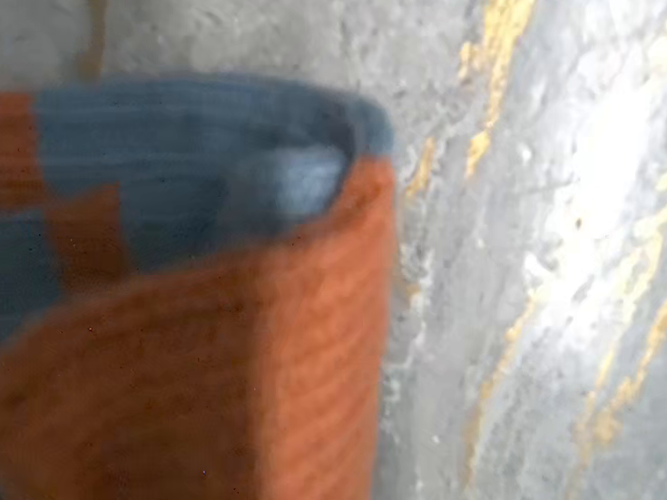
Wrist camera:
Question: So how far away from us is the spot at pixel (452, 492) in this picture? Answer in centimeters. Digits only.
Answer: 10.4

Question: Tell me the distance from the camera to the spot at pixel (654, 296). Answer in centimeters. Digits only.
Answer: 9.2

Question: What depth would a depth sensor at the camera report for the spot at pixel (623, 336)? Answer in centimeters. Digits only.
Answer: 9.4

